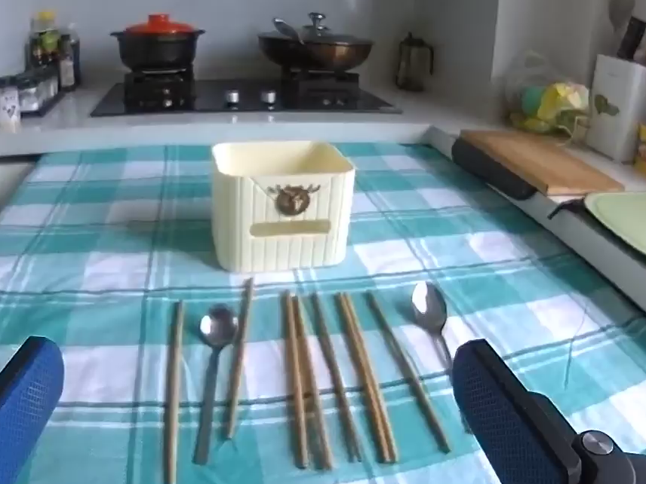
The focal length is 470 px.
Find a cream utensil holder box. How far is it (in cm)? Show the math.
Pixel: (281, 198)
Edge pixels: (212, 208), (351, 205)
Size in the image = √((351 − 212)² + (208 − 205)²) = 139 px
True size ≈ 16.4 cm
Distance from the camera = focal length × true size ÷ size in the image = 470 × 16.4 ÷ 139 = 55.5 cm
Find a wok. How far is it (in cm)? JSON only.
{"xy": [311, 49], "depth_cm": 110.4}
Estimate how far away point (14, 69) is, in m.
1.115
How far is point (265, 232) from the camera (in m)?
0.543
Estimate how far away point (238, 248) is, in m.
0.546
